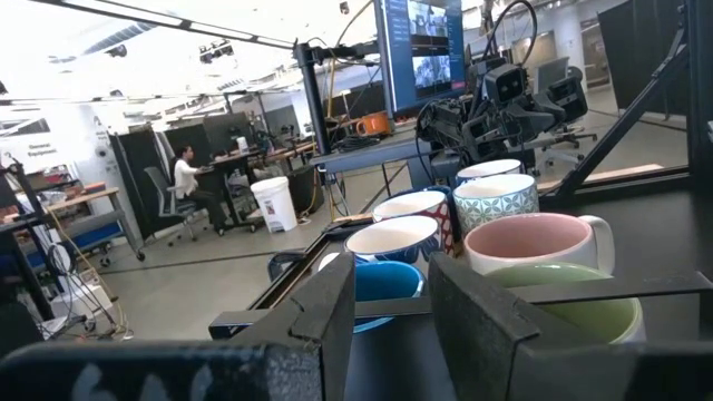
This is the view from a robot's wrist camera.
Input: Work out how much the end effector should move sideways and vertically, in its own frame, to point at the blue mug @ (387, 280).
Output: right: 0.9 cm; down: 8.5 cm
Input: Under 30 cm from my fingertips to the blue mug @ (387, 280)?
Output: yes
